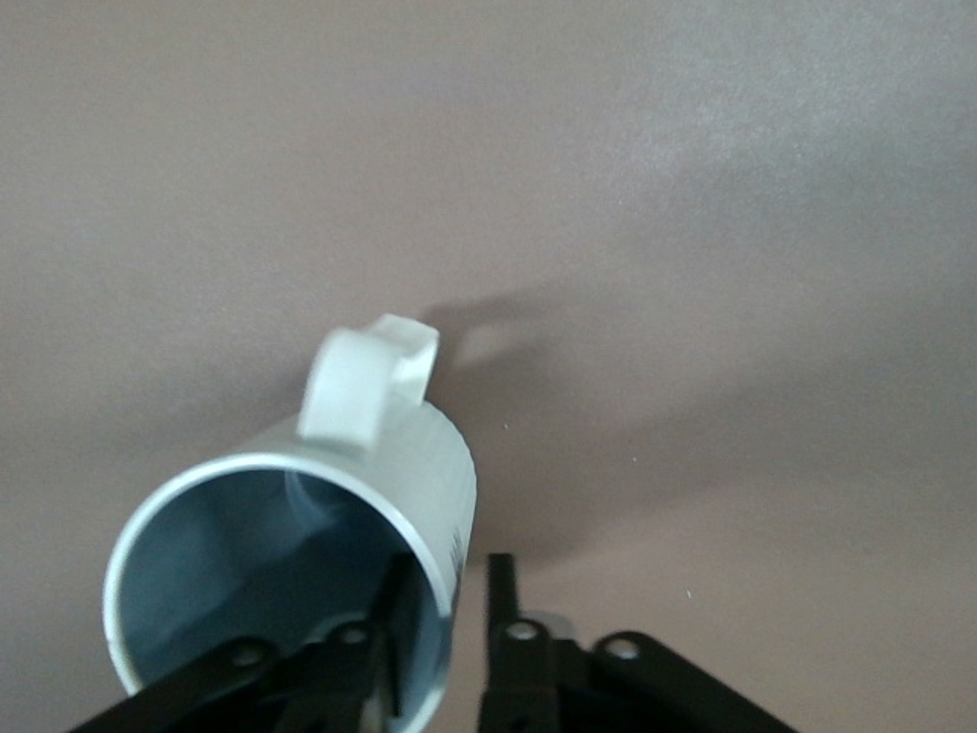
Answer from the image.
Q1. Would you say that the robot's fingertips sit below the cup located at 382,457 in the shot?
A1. yes

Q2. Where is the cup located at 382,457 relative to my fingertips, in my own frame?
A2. 1.7 cm left, 3.9 cm up and 1.0 cm back

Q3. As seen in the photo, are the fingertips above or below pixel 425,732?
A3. above

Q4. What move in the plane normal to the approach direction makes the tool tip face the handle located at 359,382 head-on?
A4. 2.0 cm left and 5.9 cm up

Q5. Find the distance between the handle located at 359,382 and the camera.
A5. 13.7 cm

